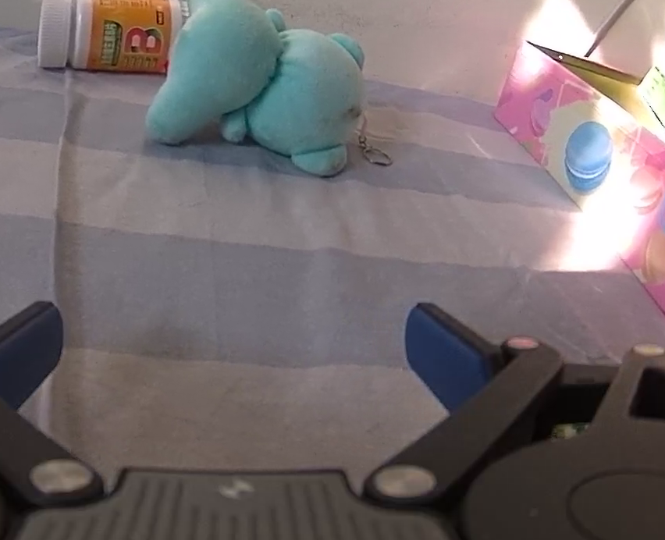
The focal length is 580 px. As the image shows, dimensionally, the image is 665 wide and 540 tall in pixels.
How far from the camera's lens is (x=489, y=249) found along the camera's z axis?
0.949ft

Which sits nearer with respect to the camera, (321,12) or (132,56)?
(132,56)

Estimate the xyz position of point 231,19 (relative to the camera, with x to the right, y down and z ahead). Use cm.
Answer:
(-4.8, -12.2, 26.4)

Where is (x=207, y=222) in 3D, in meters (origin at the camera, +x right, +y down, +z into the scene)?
(-0.052, -0.020, 0.240)

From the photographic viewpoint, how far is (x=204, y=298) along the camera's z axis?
0.205 m

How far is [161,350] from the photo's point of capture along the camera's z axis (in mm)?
181

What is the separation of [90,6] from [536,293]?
297 millimetres

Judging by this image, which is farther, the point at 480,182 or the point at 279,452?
the point at 480,182

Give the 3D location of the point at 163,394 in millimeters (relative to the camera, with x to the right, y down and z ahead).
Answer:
(-49, 39, 168)

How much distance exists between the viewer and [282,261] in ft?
0.770

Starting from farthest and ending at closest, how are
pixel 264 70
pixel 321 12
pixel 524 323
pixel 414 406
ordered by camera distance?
pixel 321 12 → pixel 264 70 → pixel 524 323 → pixel 414 406

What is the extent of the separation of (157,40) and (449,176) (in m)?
0.199

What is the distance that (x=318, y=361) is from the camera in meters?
0.199

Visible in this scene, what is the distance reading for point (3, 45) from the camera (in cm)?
32.2

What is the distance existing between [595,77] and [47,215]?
48.9cm

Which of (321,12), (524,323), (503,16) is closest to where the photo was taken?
(524,323)

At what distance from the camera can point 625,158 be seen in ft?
1.080

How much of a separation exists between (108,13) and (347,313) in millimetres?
234

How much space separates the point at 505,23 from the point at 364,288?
0.354 meters

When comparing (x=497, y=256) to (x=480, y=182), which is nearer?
(x=497, y=256)

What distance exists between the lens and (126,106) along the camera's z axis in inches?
11.81

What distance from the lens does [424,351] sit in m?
0.135

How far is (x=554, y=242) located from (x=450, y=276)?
0.093 metres
